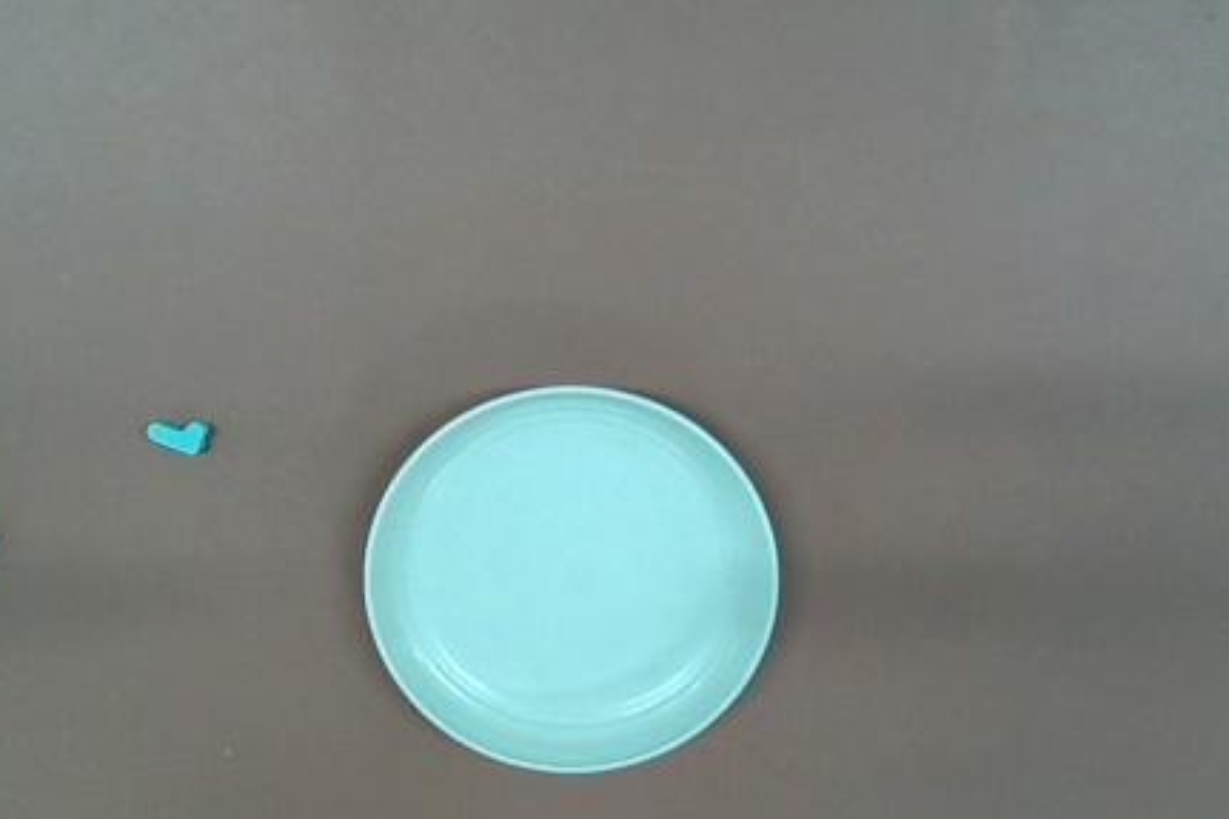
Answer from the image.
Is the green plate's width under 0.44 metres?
yes

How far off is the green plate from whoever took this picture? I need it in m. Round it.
0.55 metres

